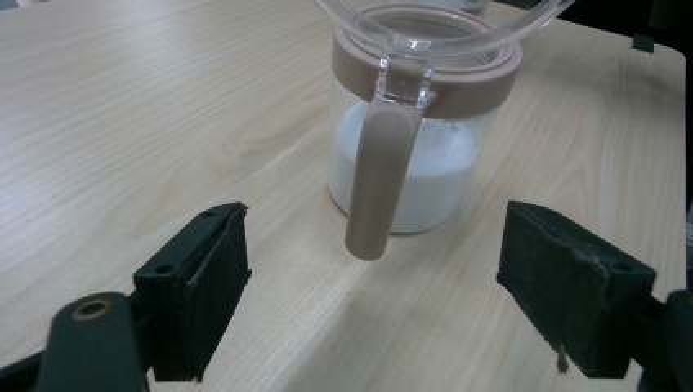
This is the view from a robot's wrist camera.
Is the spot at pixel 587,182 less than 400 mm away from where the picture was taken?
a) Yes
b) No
a
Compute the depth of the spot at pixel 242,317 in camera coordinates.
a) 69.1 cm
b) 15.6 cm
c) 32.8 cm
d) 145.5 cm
b
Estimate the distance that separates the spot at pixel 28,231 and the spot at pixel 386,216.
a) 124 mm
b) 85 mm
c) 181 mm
c
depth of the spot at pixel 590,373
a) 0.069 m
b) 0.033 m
a
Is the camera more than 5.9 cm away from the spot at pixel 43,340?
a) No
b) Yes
b
